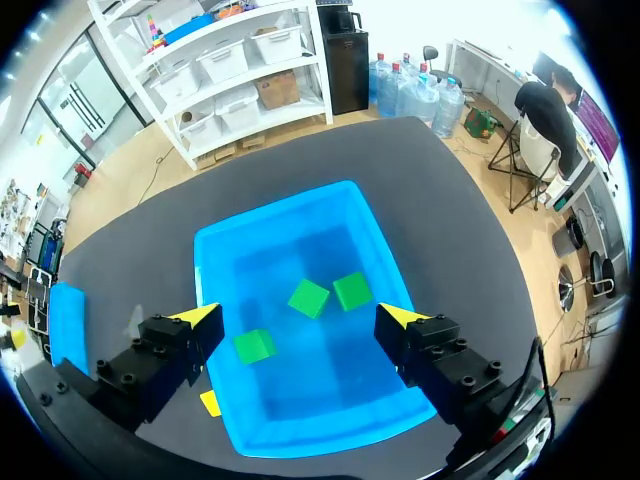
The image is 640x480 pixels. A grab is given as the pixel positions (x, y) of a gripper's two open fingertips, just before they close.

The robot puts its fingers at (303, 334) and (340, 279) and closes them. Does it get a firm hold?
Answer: No

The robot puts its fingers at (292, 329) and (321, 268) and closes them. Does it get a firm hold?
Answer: Yes

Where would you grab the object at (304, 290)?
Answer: [[306, 328], [319, 275]]

